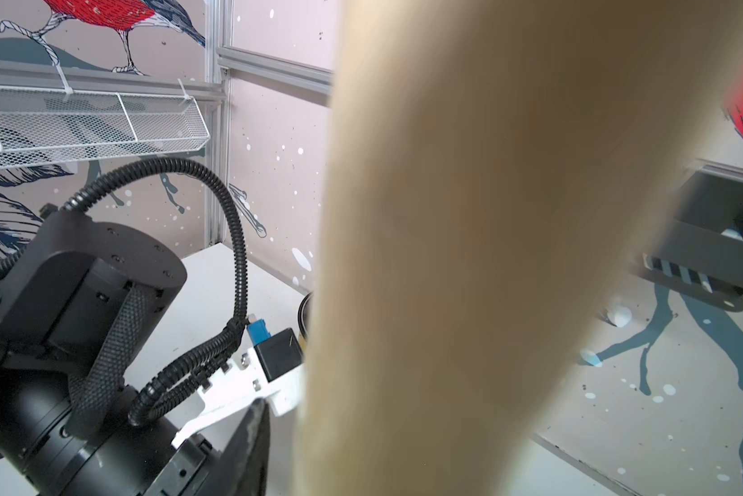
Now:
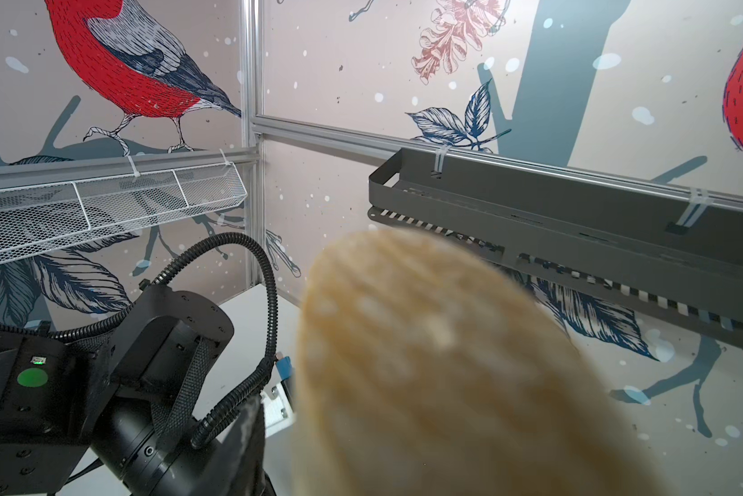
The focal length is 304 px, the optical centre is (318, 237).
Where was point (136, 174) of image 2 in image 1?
[68, 91]
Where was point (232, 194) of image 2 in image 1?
[191, 135]
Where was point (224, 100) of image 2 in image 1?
[185, 21]
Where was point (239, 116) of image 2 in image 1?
[202, 44]
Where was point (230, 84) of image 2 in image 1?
[193, 3]
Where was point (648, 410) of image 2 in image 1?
[598, 372]
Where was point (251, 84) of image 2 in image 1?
[218, 7]
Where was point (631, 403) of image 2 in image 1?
[585, 365]
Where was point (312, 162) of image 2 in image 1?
[285, 108]
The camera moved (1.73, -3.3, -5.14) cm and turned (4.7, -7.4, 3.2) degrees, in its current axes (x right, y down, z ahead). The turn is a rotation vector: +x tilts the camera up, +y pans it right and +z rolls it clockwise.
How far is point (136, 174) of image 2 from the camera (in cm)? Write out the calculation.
Same point in image 1: (68, 91)
Lens distortion: small, but non-square pixels can throw off triangulation
Depth ≈ 53.6 cm
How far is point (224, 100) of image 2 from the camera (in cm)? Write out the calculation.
Same point in image 1: (185, 21)
Lens distortion: small, but non-square pixels can throw off triangulation
Depth ≈ 69.9 cm
